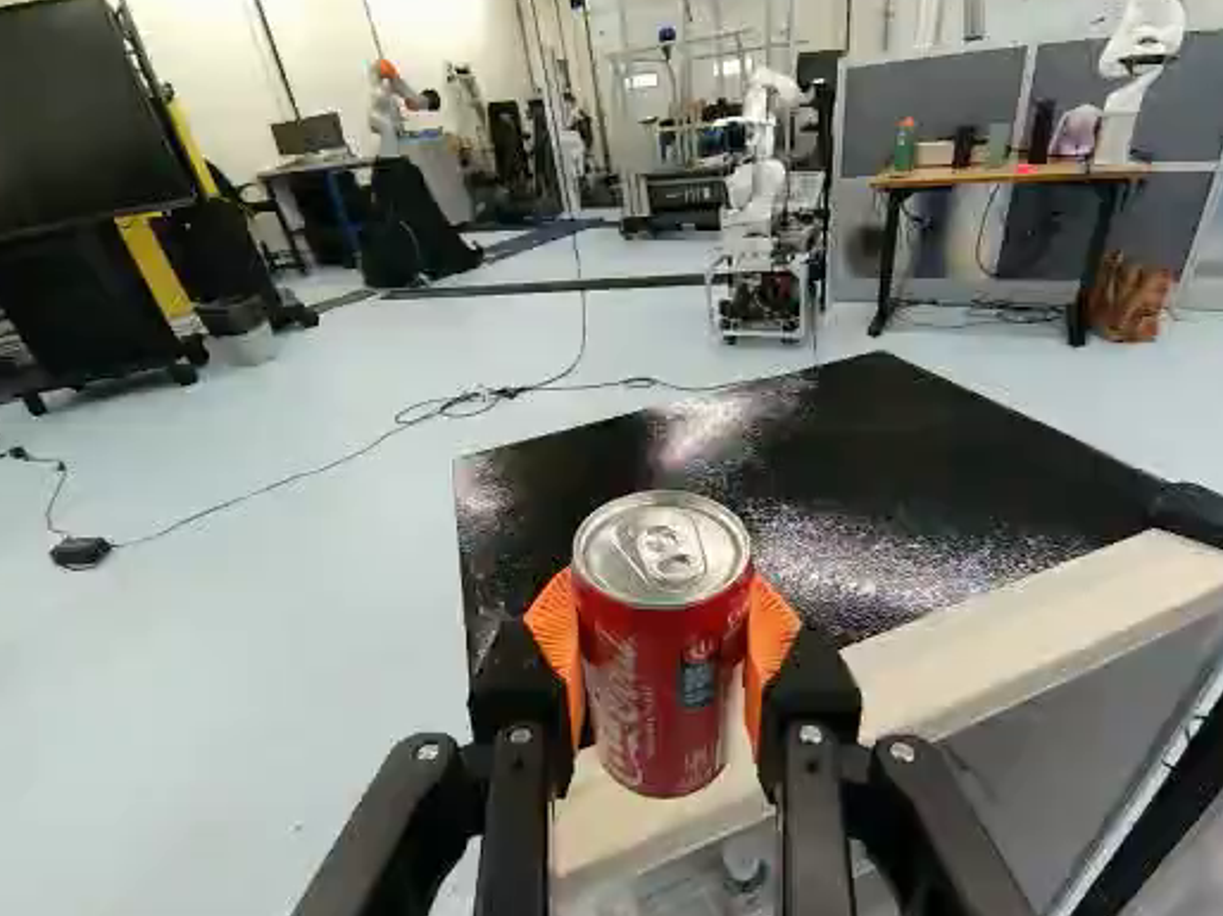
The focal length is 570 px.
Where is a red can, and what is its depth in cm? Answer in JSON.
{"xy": [660, 555], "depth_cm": 16.8}
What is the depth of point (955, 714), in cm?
26.8
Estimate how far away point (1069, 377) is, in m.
2.358
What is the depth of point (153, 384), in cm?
340.2
